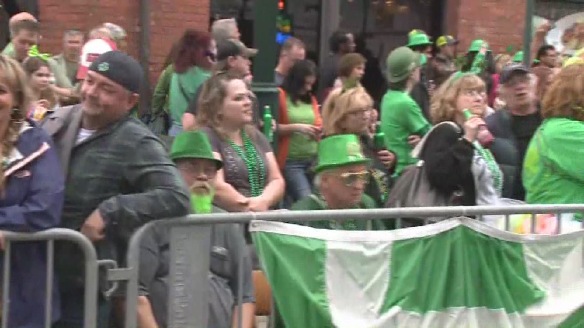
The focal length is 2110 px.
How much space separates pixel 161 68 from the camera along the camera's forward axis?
22594 millimetres

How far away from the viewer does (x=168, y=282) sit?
9375 mm

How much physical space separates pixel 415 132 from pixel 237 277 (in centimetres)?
667

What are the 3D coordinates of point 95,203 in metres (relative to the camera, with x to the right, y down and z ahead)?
(-0.82, 0.17, 8.77)

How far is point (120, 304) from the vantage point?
920cm

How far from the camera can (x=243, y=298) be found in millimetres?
9930

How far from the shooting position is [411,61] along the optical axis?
56.6ft

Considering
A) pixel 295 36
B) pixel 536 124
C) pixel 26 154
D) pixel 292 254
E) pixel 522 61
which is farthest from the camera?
pixel 295 36

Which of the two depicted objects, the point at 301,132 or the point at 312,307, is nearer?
the point at 312,307

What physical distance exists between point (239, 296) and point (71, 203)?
4.37 ft

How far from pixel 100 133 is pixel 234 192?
116 inches

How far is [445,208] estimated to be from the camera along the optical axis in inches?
416

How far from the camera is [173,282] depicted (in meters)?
9.32

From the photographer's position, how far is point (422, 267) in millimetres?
10445

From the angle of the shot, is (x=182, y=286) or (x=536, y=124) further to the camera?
(x=536, y=124)

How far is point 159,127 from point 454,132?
5438 millimetres

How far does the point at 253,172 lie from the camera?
12.4 meters

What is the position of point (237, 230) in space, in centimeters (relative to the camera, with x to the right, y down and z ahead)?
(-25, 31, 979)

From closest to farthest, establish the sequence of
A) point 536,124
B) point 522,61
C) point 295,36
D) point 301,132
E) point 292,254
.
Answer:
point 292,254 → point 536,124 → point 301,132 → point 522,61 → point 295,36

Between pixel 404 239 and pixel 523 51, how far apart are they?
9284 millimetres

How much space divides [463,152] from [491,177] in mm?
726

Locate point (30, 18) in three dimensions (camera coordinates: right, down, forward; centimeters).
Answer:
(-224, -125, 1809)

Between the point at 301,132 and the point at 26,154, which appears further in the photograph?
the point at 301,132
